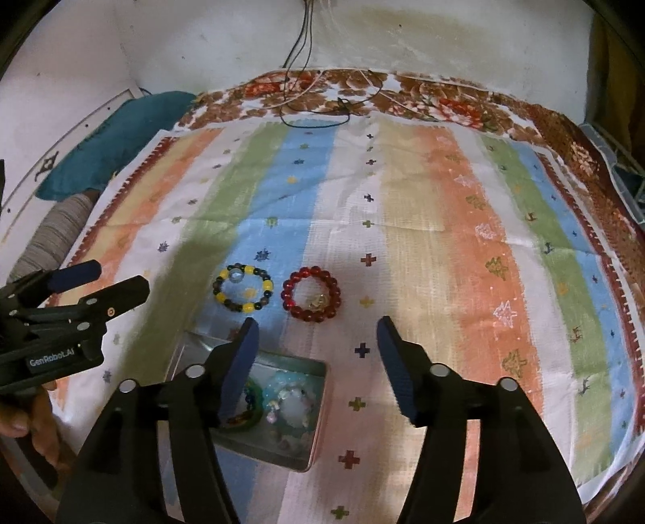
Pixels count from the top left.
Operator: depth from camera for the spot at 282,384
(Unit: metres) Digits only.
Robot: 0.220
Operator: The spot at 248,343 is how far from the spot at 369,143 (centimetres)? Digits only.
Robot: 48.9
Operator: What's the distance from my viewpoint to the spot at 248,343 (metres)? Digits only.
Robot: 0.100
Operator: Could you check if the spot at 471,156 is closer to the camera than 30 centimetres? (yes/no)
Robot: no
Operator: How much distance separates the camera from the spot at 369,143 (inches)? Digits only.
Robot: 18.6
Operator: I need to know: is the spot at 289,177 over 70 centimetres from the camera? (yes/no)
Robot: no
